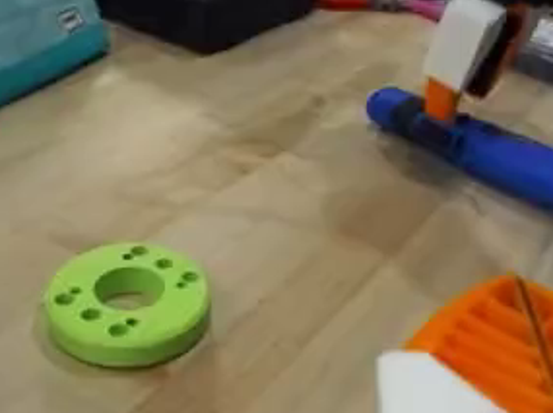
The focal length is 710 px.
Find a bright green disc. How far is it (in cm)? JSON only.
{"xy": [129, 289], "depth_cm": 41.1}
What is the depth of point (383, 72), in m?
0.75
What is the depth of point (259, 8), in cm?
75.9
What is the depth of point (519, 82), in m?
0.79
